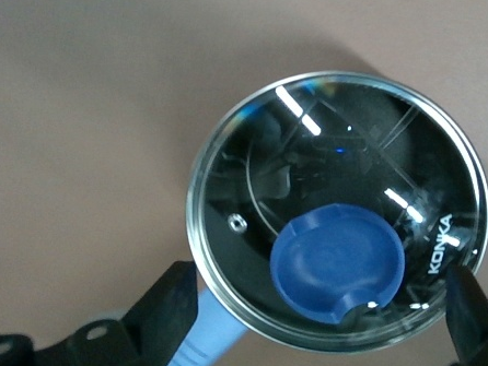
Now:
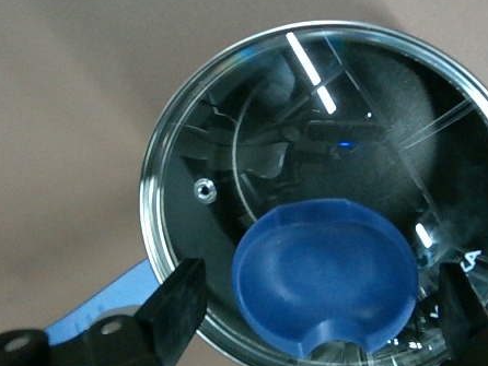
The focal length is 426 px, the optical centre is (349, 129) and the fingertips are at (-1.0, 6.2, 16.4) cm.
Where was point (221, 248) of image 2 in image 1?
[259, 264]
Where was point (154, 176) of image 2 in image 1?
[196, 224]
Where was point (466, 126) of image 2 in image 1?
[419, 124]
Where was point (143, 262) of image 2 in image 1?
[206, 293]
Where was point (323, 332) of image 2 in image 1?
[347, 301]
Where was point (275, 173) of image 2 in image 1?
[286, 192]
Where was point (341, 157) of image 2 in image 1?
[336, 163]
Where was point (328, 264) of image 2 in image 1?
[338, 252]
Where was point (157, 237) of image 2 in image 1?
[211, 270]
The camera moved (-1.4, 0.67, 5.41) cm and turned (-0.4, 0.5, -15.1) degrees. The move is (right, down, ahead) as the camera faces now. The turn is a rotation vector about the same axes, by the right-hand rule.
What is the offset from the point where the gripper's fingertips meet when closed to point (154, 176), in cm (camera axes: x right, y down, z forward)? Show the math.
Match in image 1: (196, 224)
Lens distortion: small
Corrected for the turn = (196, 224) rotated by (0.4, -0.5, 15.1) degrees = (173, 178)
Shift in x = 173 - 154 = 19 px
Pixels from centre = 173 - 349 = -176 px
Depth = (focal length * move right - pixels from centre * move ahead) / shift = (426 * (-1.4) - (-176) * 5.41) / 19 = (-596.4 - (-952.16)) / 19 = 355.76 / 19 = 18.7 cm
Right of the camera = (x - centre x) * depth / focal length = (154 - 349) * 18.7 / 426 = -8.6 cm
Down from the camera = (y - centre y) * depth / focal length = (176 - 129) * 18.7 / 426 = 2.1 cm
From the fingertips = (right, down, depth) - fingertips = (-8.6, 2.1, 18.7) - (-1.0, 6.2, 16.4) = (-7.6, -4.1, 2.3) cm
Between the fingers? no
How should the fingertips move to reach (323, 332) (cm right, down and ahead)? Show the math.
Match in image 1: (347, 301)
Lens distortion: small
Corrected for the turn = (347, 301) rotated by (0.4, -0.5, 15.1) degrees = (299, 291)
Shift in y = 291 - 332 = -41 px
Pixels from centre = 291 - 129 = 162 px
Depth = (focal length * move down - pixels from centre * move ahead) / shift = (426 * 0.67 - 162 * 5.41) / (-41) = (285.42 - 876.42) / (-41) = -591 / (-41) = 14.4 cm
Right of the camera = (x - centre x) * depth / focal length = (323 - 349) * 14.4 / 426 = -0.9 cm
Down from the camera = (y - centre y) * depth / focal length = (332 - 129) * 14.4 / 426 = 6.9 cm
From the fingertips = (right, down, depth) - fingertips = (-0.9, 6.9, 14.4) - (-1.0, 6.2, 16.4) = (0.1, 0.7, -2.0) cm
Between the fingers? yes
